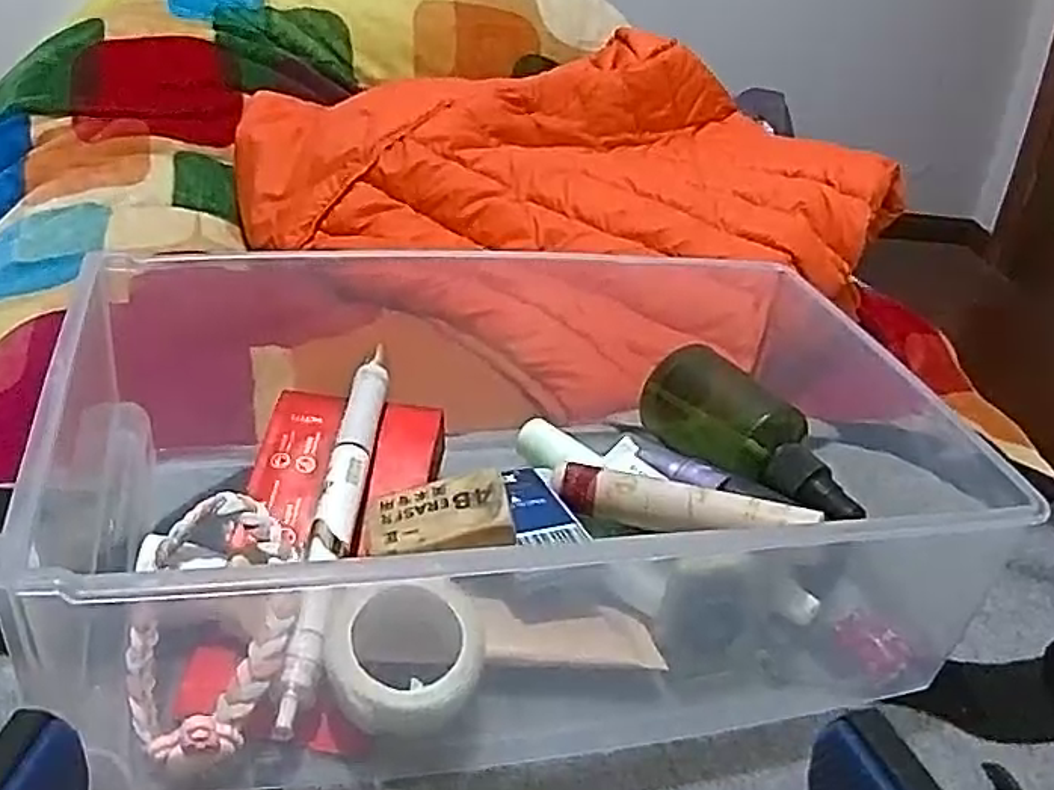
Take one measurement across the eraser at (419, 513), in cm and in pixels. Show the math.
Physical size ≈ 4.1 cm
Edge pixels: (364, 519), (508, 506)
Size in pixels = √((508 − 364)² + (519 − 506)²) = 145 px
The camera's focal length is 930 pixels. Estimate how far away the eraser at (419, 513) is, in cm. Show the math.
Depth = focal length × physical size ÷ size in pixels = 930 × 4.1 ÷ 145 = 26.3 cm
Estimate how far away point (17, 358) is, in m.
0.477
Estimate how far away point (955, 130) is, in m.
2.114
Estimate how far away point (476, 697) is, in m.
0.204
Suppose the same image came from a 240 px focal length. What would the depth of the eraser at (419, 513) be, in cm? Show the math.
Depth = focal length × physical size ÷ size in pixels = 240 × 4.1 ÷ 145 = 6.8 cm
